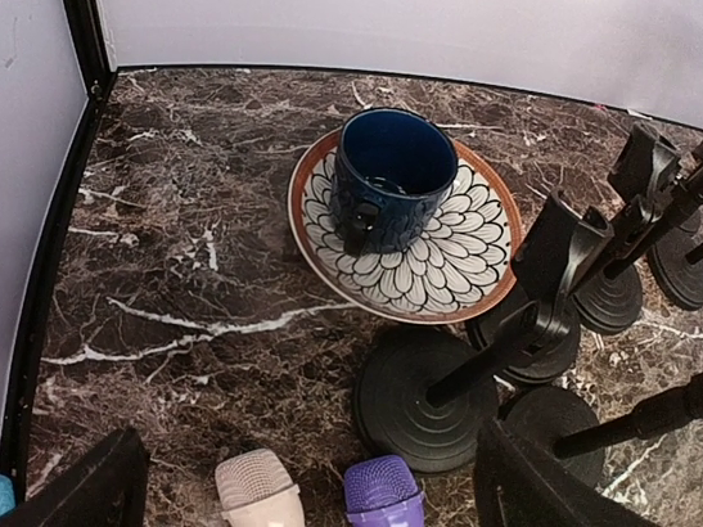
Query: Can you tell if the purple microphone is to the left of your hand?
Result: no
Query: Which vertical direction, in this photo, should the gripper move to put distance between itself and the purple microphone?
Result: up
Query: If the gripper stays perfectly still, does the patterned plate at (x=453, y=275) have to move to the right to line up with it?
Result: no
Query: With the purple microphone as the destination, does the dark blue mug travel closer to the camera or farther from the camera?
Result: closer
